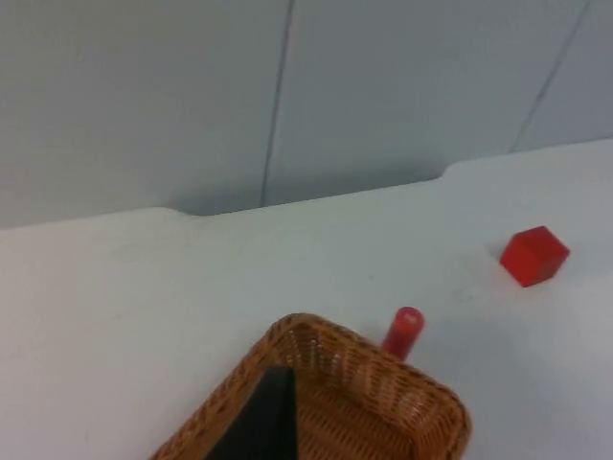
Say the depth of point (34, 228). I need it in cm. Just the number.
67.8

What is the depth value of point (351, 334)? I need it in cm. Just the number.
56.0

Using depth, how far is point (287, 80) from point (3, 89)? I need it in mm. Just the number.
290

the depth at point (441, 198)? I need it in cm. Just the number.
83.2

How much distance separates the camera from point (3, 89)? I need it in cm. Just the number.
55.8

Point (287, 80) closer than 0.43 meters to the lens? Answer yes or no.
No

